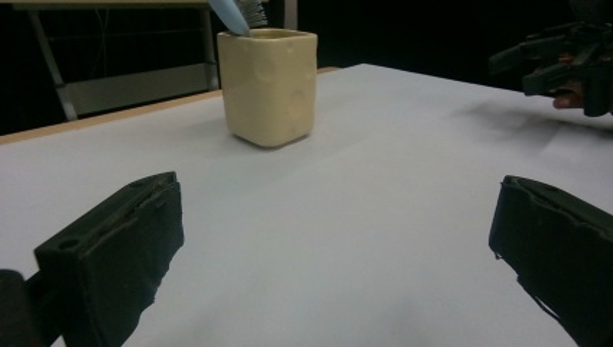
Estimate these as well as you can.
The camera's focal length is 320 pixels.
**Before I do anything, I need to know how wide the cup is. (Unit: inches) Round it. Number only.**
4

